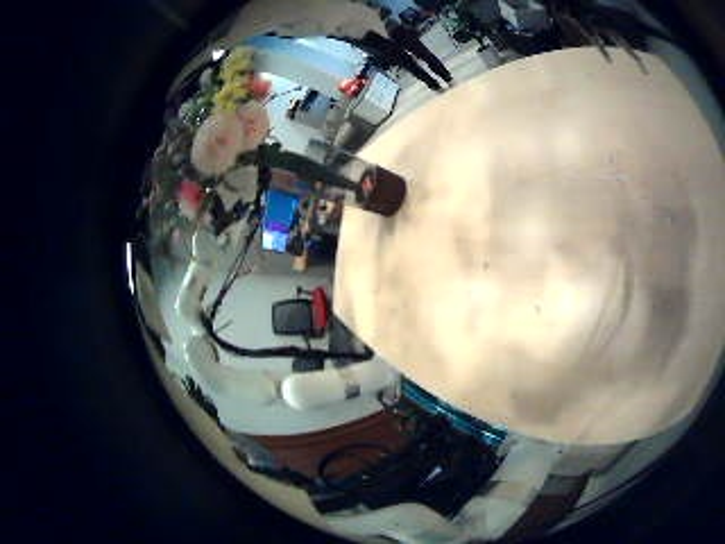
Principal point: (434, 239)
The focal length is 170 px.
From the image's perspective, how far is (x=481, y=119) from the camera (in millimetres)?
300

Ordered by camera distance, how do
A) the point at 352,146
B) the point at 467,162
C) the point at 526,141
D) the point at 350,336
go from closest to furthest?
the point at 526,141 → the point at 467,162 → the point at 350,336 → the point at 352,146

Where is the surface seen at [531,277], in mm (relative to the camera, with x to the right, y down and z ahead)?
(129, 52, 208)

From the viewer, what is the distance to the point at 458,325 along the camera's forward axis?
266mm

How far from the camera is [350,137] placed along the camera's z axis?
256.2 cm

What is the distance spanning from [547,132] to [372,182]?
1.139 ft

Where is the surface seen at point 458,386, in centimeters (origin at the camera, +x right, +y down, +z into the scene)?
(4.1, 26.2, 24.1)

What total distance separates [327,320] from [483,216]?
198.6 centimetres

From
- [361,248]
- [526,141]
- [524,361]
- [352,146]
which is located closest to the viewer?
[524,361]

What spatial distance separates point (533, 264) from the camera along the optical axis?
209 millimetres

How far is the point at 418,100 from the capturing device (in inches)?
72.31

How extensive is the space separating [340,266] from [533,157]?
72.8cm

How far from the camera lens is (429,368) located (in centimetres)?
28.8

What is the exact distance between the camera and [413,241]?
1.219 feet

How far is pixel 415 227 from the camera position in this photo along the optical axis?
373 millimetres

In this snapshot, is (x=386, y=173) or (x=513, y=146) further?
(x=386, y=173)

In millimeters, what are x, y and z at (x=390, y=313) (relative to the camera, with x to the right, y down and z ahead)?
(-109, 181, 386)

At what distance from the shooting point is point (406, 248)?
1.253ft

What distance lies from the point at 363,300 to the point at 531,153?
0.556 m

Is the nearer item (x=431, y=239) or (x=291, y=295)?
(x=431, y=239)

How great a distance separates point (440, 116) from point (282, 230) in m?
1.988

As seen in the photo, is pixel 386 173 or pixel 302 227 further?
pixel 302 227

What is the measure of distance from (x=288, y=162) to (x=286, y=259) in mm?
2671
